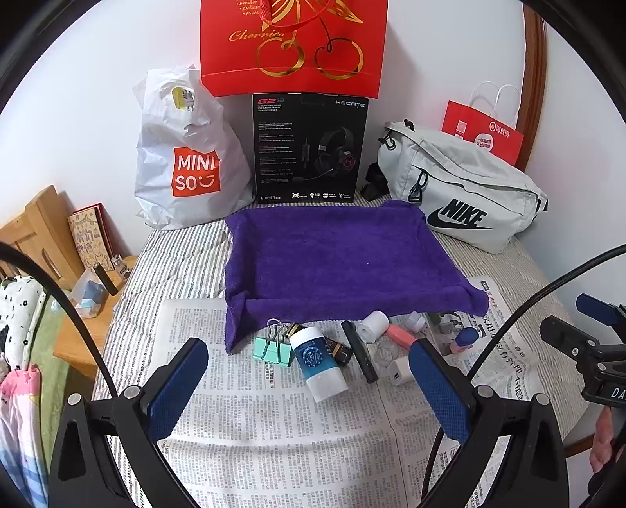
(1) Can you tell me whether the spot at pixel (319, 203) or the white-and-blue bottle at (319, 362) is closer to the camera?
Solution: The white-and-blue bottle at (319, 362)
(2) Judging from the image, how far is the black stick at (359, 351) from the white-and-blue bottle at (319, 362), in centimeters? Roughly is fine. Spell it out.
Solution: Six centimetres
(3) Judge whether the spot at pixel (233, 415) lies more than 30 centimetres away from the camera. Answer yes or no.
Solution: No
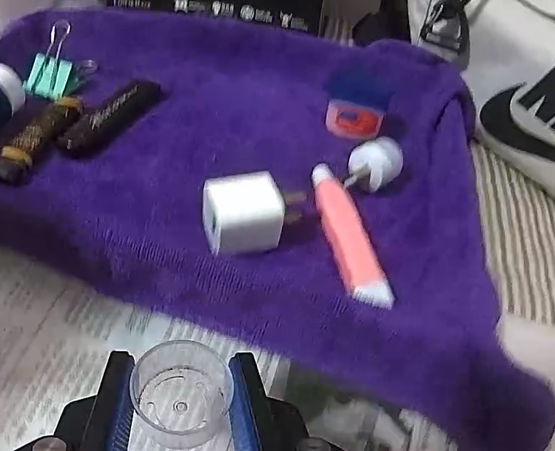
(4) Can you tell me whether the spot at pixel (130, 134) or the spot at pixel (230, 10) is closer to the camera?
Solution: The spot at pixel (130, 134)
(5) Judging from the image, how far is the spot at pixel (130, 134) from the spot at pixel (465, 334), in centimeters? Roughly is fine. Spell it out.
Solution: Twenty-one centimetres
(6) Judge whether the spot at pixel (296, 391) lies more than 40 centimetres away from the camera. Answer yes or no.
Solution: No
